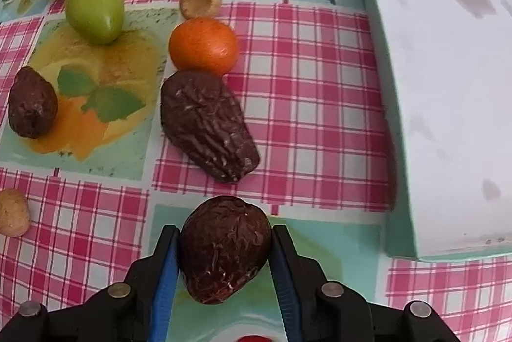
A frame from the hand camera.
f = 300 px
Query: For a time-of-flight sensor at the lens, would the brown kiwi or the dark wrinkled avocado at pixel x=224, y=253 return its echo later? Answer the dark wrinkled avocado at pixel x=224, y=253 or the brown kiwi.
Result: the brown kiwi
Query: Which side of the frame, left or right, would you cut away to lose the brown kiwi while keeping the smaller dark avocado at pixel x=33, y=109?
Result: right
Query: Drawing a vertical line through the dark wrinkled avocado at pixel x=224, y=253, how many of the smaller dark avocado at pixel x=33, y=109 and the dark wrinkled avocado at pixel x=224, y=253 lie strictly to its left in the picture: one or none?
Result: one
